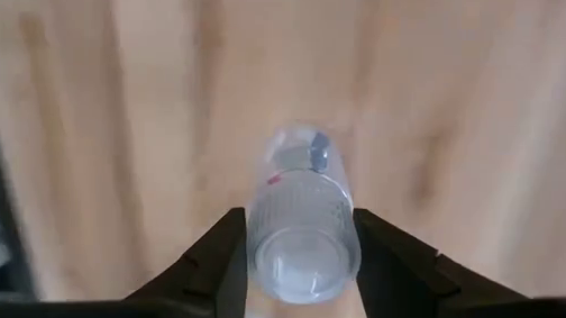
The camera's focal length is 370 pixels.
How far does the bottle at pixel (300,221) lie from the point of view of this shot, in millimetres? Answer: approx. 94mm
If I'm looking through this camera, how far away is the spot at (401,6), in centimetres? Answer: approx. 16.9cm
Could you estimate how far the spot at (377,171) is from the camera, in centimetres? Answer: approx. 20.1cm
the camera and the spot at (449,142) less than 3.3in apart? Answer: no
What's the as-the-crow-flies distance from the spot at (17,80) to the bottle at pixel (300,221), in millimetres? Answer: approx. 208mm
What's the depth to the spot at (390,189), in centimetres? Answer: approx. 20.4cm
